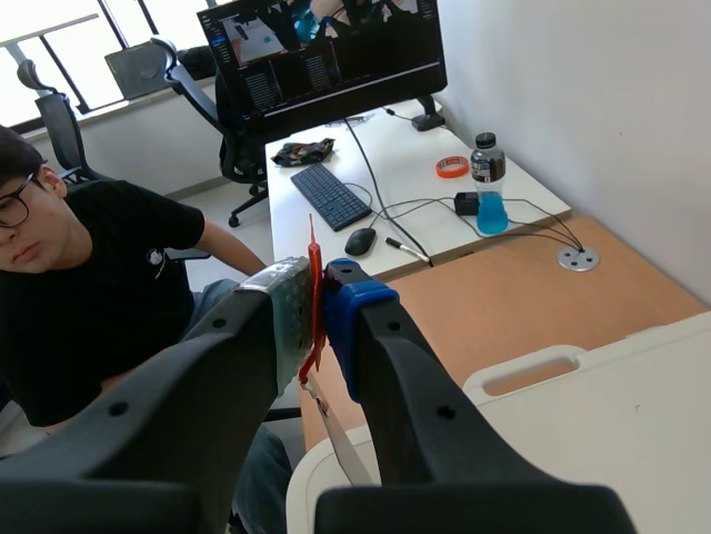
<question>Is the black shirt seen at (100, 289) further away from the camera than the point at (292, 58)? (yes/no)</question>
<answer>No</answer>
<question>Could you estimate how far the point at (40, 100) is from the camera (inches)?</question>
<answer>99.3</answer>
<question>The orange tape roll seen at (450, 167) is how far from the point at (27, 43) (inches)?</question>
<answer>120.3</answer>
